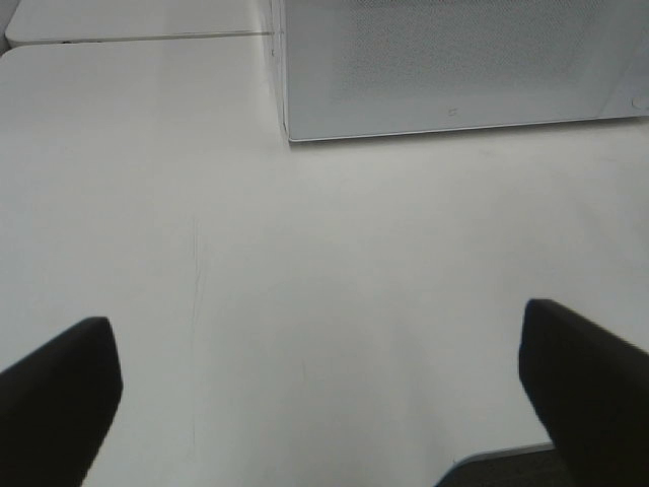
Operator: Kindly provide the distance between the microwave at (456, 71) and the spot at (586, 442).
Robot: Around 44.7 cm
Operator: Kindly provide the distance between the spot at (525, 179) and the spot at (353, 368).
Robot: Around 28.3 cm
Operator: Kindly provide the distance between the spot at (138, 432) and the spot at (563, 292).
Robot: Around 35.7 cm
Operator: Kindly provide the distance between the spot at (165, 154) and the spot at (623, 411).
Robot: Around 51.1 cm
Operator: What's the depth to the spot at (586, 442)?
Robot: Around 9.7 cm
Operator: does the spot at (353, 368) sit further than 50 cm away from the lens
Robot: No
